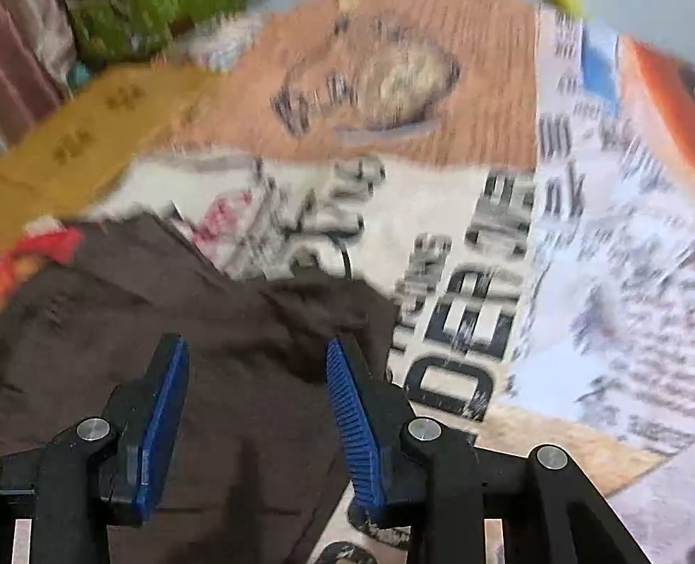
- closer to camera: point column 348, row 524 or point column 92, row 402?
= point column 348, row 524
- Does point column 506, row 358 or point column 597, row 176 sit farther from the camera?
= point column 597, row 176
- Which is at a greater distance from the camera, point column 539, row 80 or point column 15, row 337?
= point column 539, row 80
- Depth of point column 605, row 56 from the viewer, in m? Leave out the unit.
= 0.429
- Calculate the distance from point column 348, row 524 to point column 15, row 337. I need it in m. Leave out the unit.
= 0.235
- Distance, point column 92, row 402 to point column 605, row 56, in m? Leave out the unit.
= 0.623
